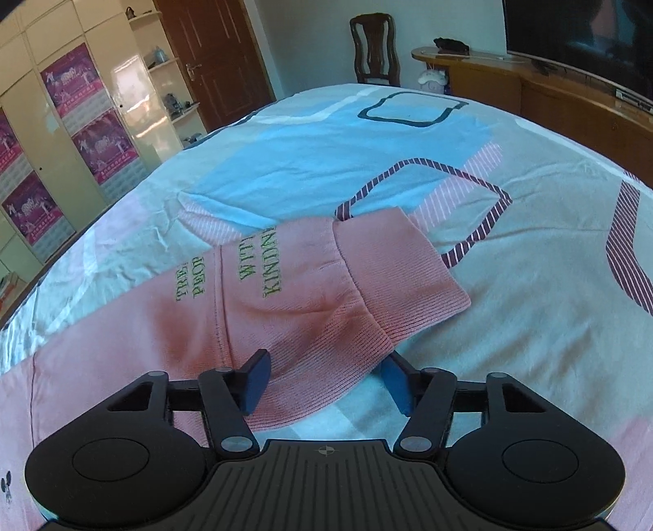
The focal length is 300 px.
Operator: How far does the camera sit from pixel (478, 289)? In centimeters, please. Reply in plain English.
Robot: Somewhere near 16.0 cm.
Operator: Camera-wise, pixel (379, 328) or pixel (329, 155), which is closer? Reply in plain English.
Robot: Looks like pixel (379, 328).
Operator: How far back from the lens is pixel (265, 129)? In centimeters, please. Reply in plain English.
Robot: It's 38.9 cm away.
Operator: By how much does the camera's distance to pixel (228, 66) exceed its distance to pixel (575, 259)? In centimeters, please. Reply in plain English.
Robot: Estimated 215.7 cm.
